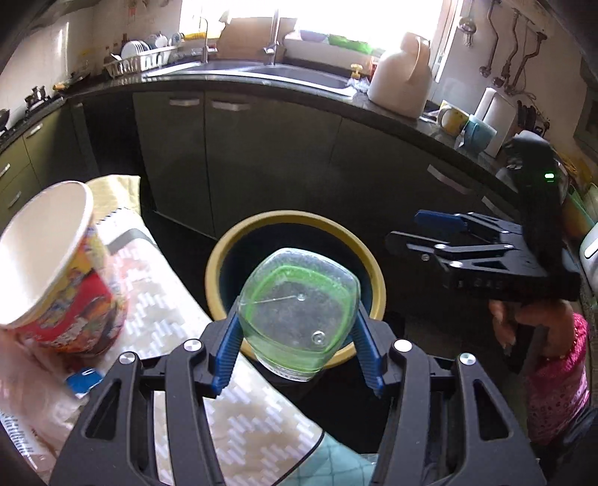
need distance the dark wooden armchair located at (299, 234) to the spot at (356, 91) I'd need a view that shows the dark wooden armchair, and this one doesn't.
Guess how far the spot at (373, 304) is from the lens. 27.5 centimeters
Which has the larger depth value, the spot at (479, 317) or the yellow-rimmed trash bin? the spot at (479, 317)
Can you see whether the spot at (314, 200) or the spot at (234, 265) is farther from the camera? the spot at (314, 200)
